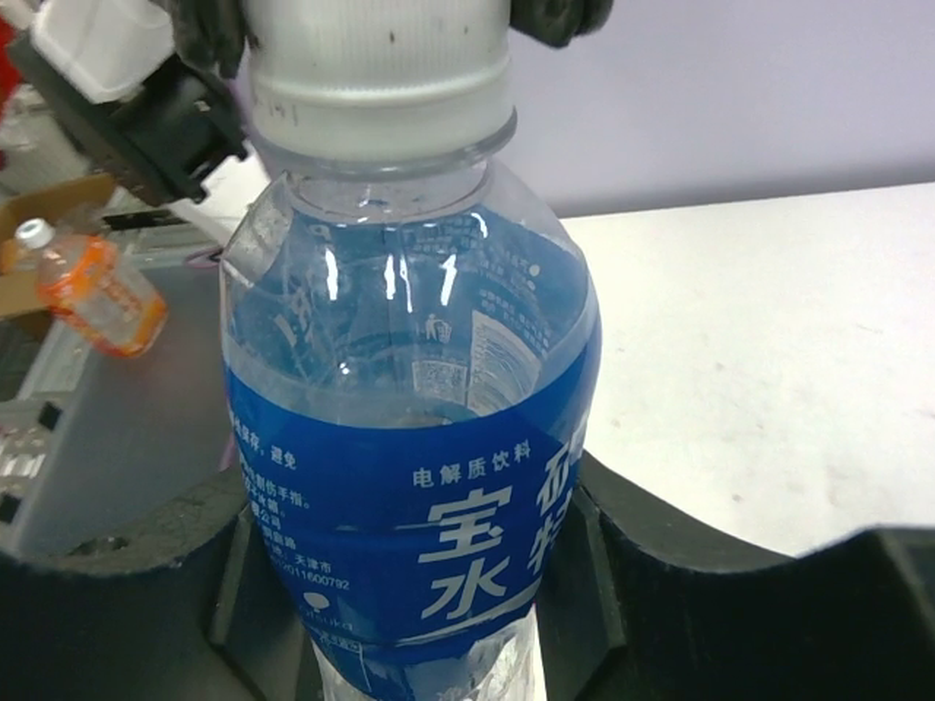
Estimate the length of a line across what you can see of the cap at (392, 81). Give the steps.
Real size ≈ 2.9 cm
Edge pixels: (252, 81), (507, 81)
Size in pixels = 507 − 252 = 255 px
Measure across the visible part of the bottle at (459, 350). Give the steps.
Real size ≈ 5.0 cm
Edge pixels: (224, 350), (598, 350)
Size in pixels = 598 − 224 = 374 px
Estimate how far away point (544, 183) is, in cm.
76.9
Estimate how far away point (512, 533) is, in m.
0.09
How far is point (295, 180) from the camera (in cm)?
7.9
